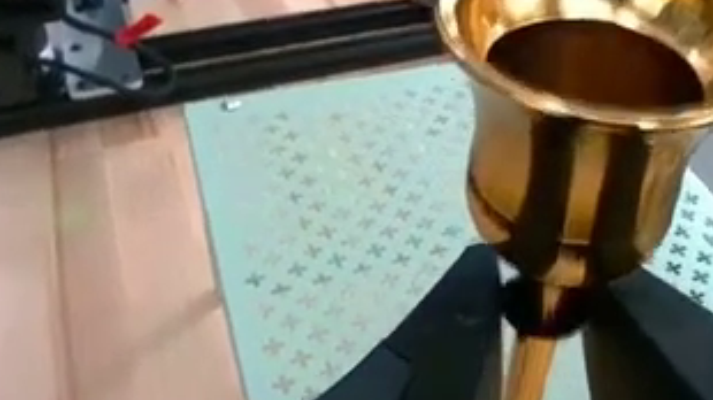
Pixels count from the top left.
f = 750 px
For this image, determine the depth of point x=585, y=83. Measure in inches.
3.7 inches
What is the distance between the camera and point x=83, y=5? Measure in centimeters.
65.1 centimeters
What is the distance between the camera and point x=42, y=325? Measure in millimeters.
450 millimeters
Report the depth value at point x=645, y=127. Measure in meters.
0.070 meters
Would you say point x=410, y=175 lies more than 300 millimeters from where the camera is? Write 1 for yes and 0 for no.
1
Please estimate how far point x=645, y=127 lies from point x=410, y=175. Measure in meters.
0.464 meters
